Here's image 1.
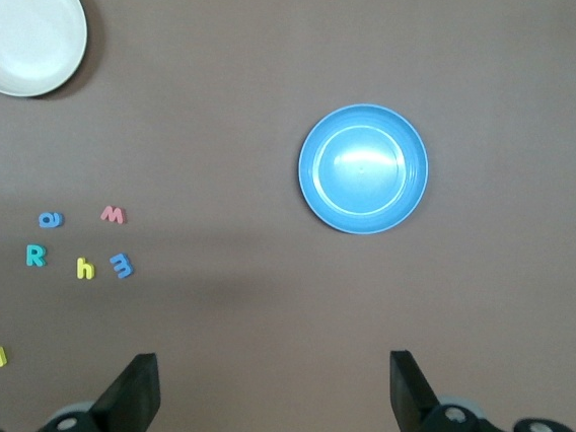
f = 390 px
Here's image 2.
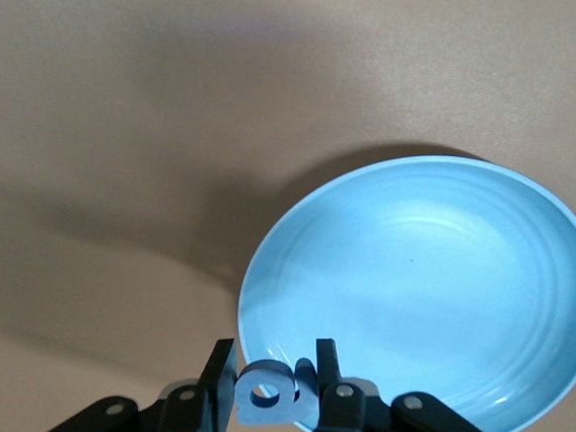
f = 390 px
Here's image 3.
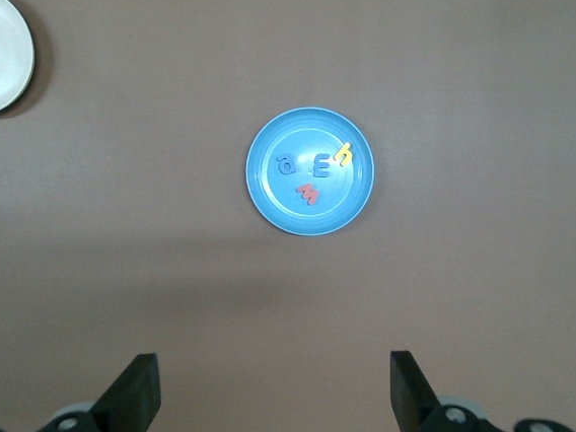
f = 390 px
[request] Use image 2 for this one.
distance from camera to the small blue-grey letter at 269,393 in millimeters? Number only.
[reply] 162
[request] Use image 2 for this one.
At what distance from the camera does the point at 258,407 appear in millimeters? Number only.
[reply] 153
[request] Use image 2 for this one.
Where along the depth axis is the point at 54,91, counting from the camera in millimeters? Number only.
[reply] 208
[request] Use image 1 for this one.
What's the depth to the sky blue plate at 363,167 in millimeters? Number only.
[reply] 610
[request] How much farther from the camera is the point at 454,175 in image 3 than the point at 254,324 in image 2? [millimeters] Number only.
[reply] 386
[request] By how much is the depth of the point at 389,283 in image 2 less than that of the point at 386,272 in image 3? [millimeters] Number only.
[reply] 405
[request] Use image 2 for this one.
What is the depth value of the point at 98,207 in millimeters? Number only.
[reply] 230
